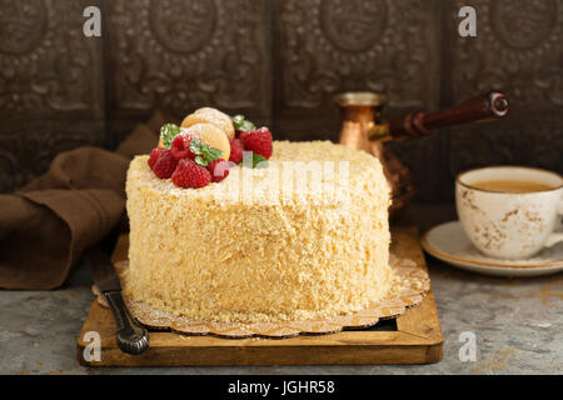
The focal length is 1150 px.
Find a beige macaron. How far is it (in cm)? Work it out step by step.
Location: (210, 119)
Edges: (187, 116), (233, 125)
Apparent size = sqrt((233 - 187)^2 + (125 - 116)^2) = 47 px
True size ≈ 3.8 cm
Depth = focal length * true size / apparent size = 1150 * 3.8 / 47 = 93.0 cm
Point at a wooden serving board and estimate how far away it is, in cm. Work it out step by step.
Location: (284, 351)
Edges: (76, 349), (439, 324)
Apparent size = sqrt((439 - 76)^2 + (349 - 324)^2) = 364 px
True size ≈ 25.4 cm
Depth = focal length * true size / apparent size = 1150 * 25.4 / 364 = 80.2 cm
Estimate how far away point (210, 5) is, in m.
1.09
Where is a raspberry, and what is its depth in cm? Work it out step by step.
Location: (190, 175)
Edges: (174, 171), (210, 179)
Apparent size = sqrt((210 - 174)^2 + (179 - 171)^2) = 37 px
True size ≈ 2.7 cm
Depth = focal length * true size / apparent size = 1150 * 2.7 / 37 = 83.9 cm
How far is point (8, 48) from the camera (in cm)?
109.4
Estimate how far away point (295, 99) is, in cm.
111.0
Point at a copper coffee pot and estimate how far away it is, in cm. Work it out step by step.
Location: (404, 129)
Edges: (340, 143), (508, 108)
Apparent size = sqrt((508 - 340)^2 + (143 - 108)^2) = 172 px
True size ≈ 15.1 cm
Depth = focal length * true size / apparent size = 1150 * 15.1 / 172 = 101.0 cm
